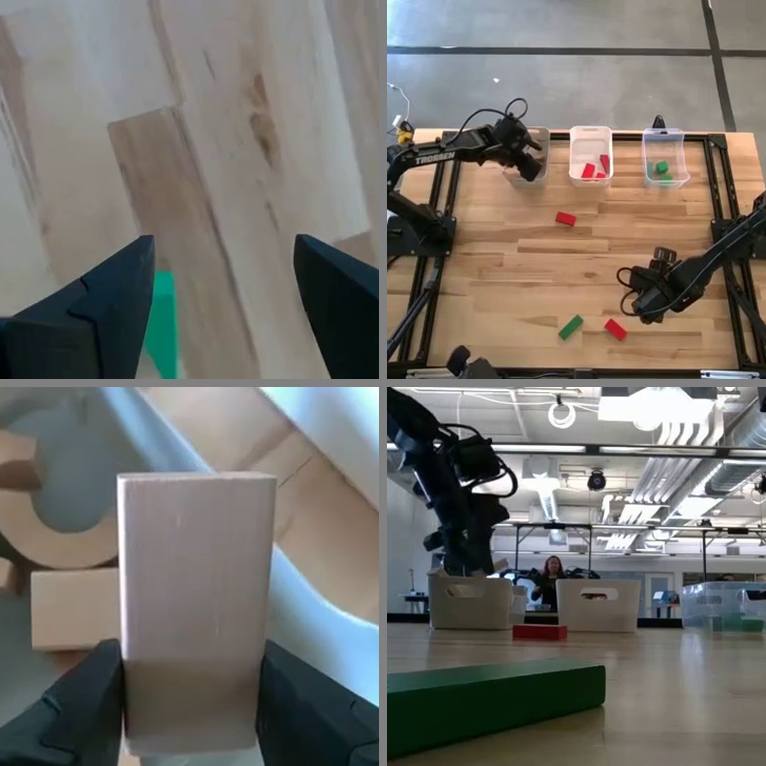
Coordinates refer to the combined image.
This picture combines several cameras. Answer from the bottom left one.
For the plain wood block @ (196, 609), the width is 3 centimetres.
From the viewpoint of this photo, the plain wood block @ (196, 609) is 9 centimetres away.
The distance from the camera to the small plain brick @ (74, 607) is 17 centimetres.
